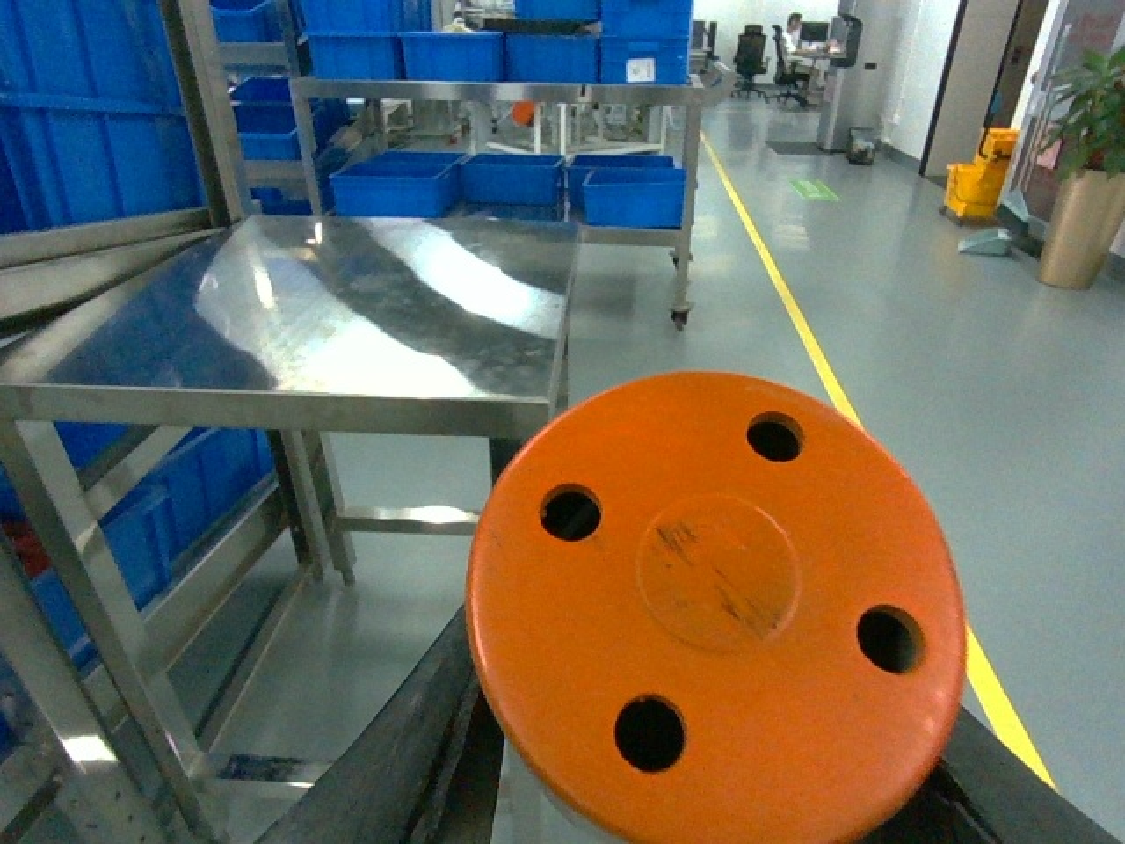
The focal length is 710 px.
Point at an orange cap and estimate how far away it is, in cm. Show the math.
Position in the image: (721, 589)
Endpoints: (468, 608), (962, 608)
Apparent size = 962 - 468 = 494 px
Actual size ≈ 4.5 cm
Distance from the camera = focal length × actual size / apparent size = 710 × 4.5 / 494 = 6.5 cm
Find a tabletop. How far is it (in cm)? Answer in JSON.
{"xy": [336, 336], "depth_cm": 72.5}
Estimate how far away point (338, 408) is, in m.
0.616
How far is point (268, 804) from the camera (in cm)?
109.4
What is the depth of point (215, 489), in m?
1.265
